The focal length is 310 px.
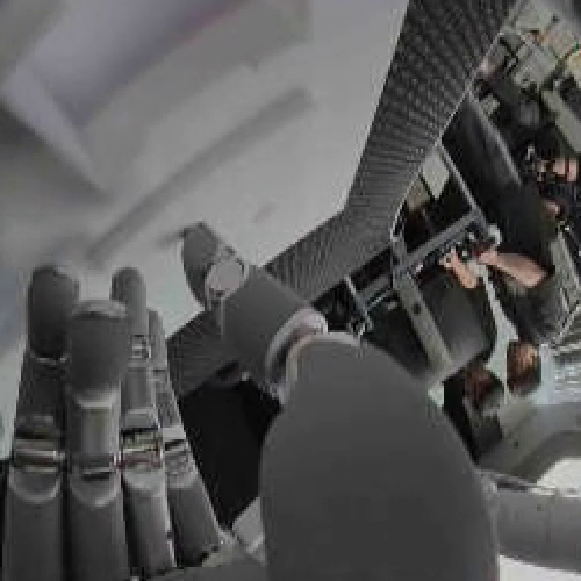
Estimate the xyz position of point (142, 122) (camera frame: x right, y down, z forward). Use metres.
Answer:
(-0.043, -0.044, 0.087)

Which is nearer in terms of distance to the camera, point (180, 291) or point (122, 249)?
point (122, 249)

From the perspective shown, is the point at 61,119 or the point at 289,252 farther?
the point at 289,252

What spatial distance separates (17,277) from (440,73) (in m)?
0.254

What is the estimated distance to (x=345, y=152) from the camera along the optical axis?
19.9cm

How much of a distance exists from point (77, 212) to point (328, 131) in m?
0.124

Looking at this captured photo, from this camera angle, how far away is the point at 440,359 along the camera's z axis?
48.46 inches

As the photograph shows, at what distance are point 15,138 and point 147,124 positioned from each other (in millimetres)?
40

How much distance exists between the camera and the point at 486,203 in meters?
1.405

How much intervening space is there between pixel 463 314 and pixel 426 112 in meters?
1.272

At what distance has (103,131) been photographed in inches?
3.08

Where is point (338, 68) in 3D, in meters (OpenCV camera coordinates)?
(0.022, -0.075, 0.125)

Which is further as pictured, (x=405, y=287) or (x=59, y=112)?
(x=405, y=287)

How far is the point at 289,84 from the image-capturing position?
0.382ft

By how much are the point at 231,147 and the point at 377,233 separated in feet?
1.330

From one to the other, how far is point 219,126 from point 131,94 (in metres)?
0.040

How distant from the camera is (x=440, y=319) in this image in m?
1.300

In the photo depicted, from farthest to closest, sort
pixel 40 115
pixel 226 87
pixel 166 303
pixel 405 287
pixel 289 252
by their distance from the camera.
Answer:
pixel 405 287 > pixel 289 252 > pixel 166 303 > pixel 226 87 > pixel 40 115

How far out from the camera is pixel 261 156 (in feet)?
0.482

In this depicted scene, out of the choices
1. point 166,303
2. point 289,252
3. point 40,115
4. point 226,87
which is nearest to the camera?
point 40,115

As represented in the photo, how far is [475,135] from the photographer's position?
54.54 inches

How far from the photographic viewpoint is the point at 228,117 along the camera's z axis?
11.1 centimetres

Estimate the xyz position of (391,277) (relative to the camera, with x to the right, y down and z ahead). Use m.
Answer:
(0.406, -0.051, 1.259)
